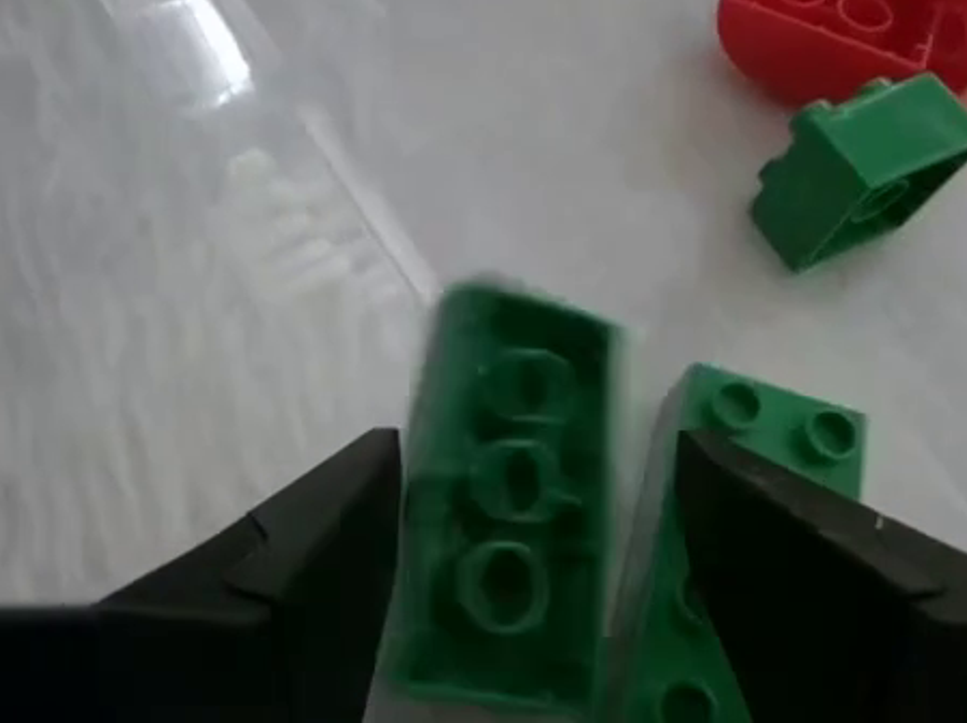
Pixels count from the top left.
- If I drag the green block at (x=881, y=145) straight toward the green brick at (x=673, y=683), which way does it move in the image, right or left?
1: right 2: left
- 2
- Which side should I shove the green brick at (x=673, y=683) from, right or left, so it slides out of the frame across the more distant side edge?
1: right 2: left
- 1
